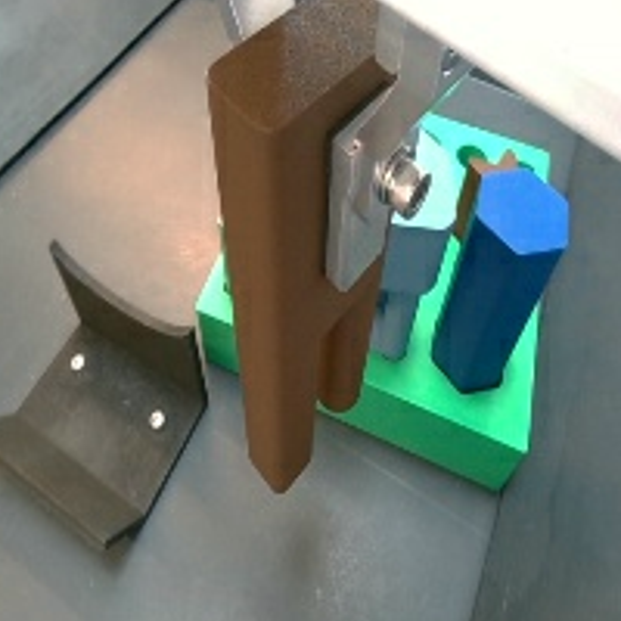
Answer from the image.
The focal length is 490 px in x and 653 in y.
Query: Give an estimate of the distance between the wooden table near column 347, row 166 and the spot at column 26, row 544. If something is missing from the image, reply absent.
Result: absent
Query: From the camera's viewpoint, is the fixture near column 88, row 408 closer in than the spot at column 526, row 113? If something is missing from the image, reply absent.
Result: yes
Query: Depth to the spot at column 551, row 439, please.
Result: 33.2 cm
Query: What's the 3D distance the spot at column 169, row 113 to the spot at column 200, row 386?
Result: 27.7 cm
